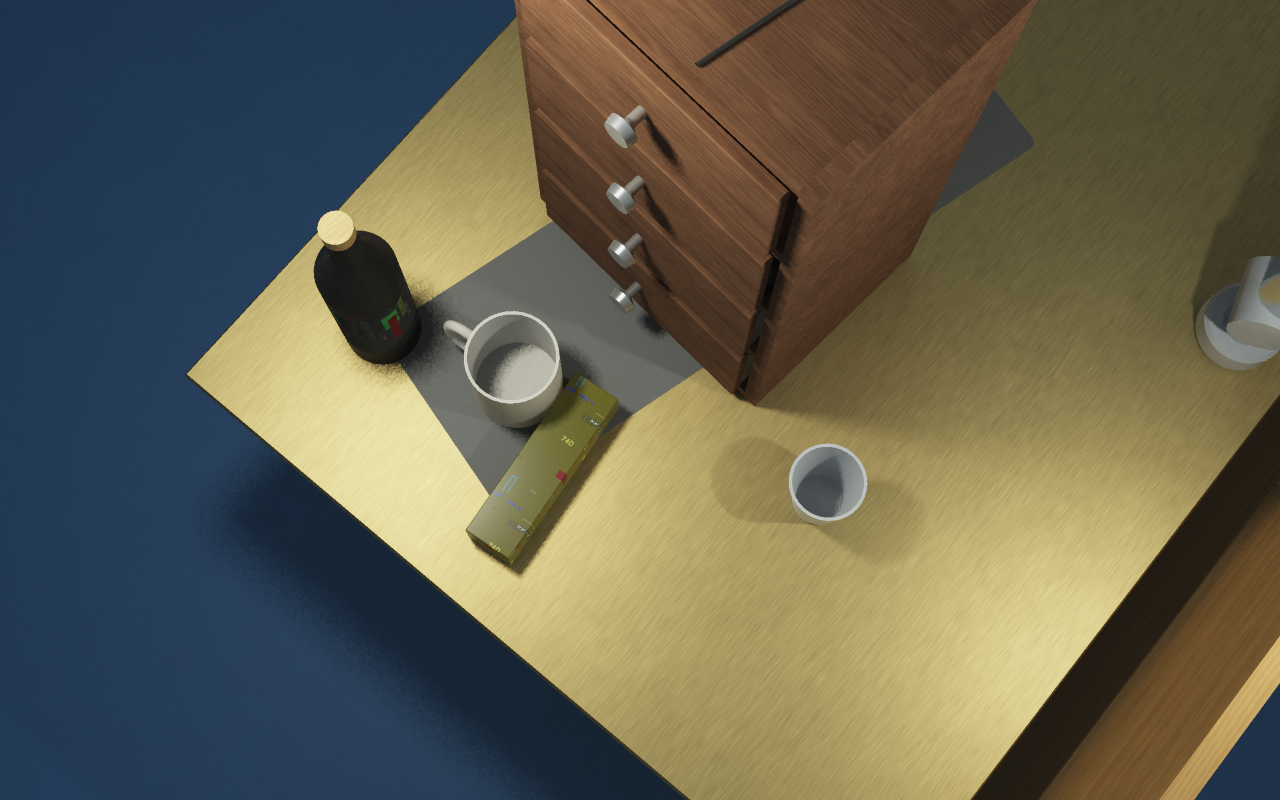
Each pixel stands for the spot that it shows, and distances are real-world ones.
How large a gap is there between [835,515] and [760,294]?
13.98 inches

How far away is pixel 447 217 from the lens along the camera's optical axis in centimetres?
179.0

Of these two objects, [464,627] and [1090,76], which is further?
[464,627]

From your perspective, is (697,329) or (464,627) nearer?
(697,329)

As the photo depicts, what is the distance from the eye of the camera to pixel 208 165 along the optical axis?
8.037ft

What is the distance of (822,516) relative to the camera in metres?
1.716

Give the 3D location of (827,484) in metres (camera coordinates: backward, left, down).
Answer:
(-1.724, -0.184, 0.083)

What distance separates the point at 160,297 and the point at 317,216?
0.787 feet

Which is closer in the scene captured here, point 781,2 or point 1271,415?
point 781,2

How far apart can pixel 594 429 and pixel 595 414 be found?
0.015 metres

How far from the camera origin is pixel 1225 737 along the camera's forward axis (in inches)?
51.93

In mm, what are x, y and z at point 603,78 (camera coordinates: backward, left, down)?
(-1299, 27, -237)

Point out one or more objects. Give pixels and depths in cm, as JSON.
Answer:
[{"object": "mug", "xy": [510, 366], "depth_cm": 174.9}, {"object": "bottle", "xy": [365, 291], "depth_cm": 155.5}]

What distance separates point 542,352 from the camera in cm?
175.3

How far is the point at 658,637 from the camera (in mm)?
1691

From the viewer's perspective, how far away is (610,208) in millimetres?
1561

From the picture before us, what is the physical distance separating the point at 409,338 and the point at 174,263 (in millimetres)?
819

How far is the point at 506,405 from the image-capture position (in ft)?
5.407
